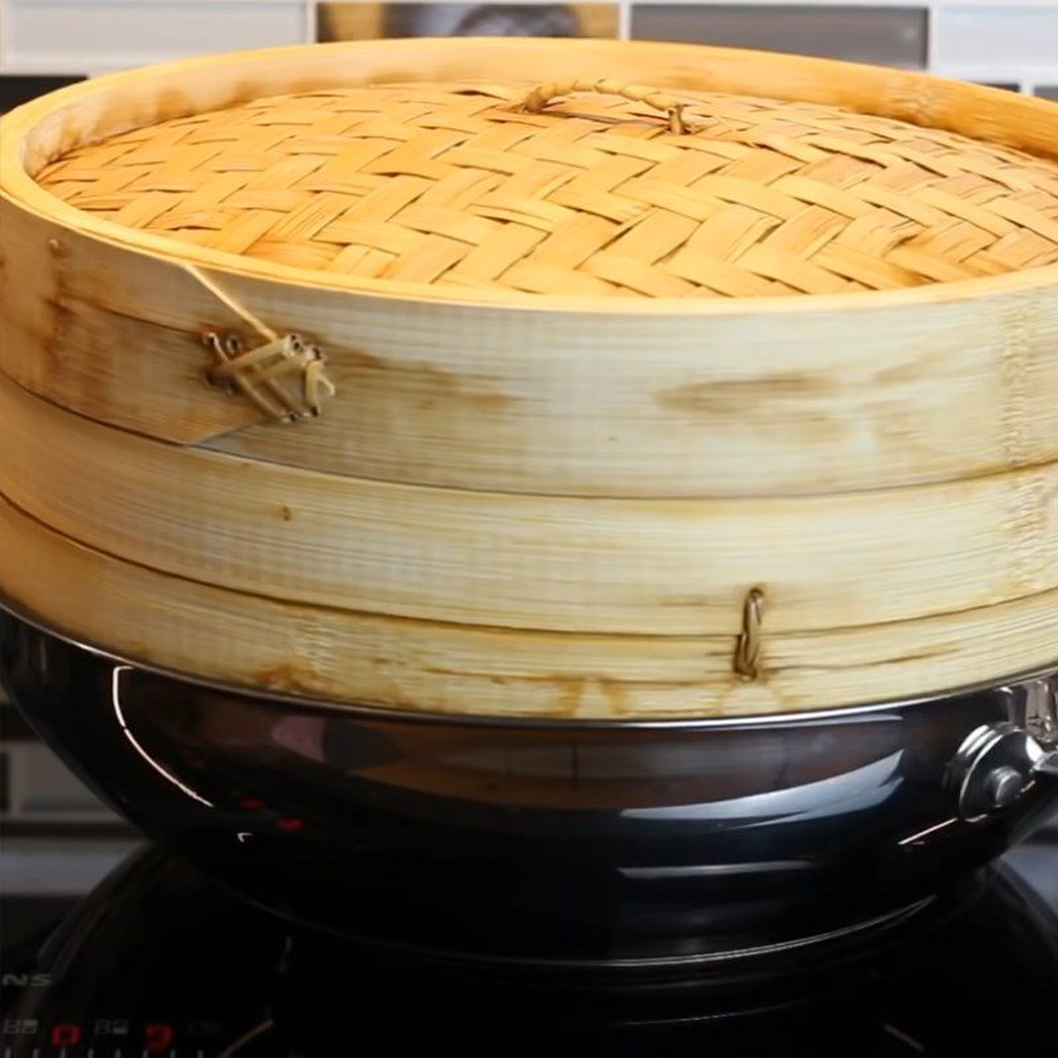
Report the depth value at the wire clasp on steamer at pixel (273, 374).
62.2 centimeters

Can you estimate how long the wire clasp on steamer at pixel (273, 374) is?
3.1 centimeters

